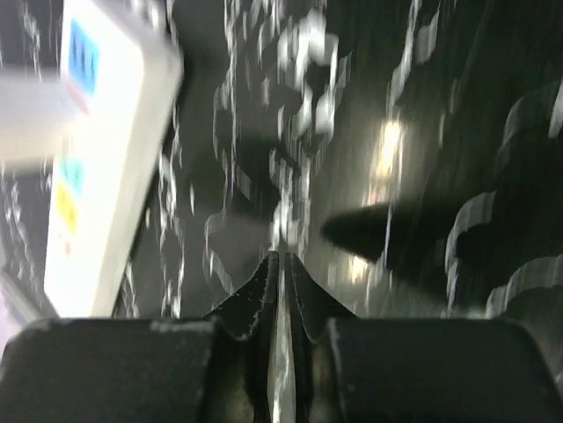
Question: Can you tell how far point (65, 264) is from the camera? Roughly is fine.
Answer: 31cm

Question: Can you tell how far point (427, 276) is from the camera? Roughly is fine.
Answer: 14cm

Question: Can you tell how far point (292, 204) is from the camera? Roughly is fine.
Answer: 17cm

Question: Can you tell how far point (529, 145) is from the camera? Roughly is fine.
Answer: 11cm

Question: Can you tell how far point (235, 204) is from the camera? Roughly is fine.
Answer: 19cm

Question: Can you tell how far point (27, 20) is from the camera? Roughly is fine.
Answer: 30cm

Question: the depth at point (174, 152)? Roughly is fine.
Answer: 22cm

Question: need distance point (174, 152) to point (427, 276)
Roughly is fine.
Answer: 16cm

